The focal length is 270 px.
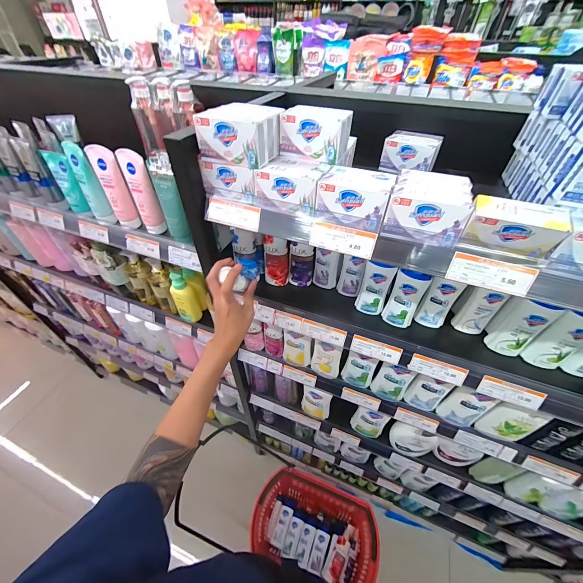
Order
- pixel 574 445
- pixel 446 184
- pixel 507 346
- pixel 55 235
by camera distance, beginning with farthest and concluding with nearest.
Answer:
pixel 55 235 → pixel 574 445 → pixel 507 346 → pixel 446 184

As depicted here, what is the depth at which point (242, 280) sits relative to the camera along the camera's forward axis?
0.465 metres

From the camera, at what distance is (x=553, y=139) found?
41.5 cm

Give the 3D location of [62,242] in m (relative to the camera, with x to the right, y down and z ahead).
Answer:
(-0.748, -0.162, 0.871)

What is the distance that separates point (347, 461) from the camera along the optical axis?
1.116 m

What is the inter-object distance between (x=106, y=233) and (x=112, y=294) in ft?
1.092

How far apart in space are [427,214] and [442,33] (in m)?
2.218

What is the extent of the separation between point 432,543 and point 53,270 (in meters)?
2.018

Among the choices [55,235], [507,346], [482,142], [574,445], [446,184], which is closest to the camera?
[446,184]

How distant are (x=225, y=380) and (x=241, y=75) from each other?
1.191m

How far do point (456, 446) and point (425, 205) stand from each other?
2.503ft

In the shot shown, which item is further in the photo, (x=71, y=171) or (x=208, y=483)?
(x=208, y=483)

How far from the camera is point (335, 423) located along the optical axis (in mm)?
907

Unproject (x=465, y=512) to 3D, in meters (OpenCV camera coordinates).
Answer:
(0.642, 0.818, 0.985)

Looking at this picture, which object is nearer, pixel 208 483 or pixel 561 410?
pixel 561 410

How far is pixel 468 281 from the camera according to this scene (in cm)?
35.6

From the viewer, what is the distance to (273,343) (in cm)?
73.3

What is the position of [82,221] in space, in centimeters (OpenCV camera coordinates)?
(-51.8, -17.3, 66.0)

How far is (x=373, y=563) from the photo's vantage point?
0.963 m

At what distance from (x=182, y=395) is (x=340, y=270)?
15.67 inches

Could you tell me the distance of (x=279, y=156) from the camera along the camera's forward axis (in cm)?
44.0

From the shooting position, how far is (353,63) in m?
1.879

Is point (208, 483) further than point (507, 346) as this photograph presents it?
Yes
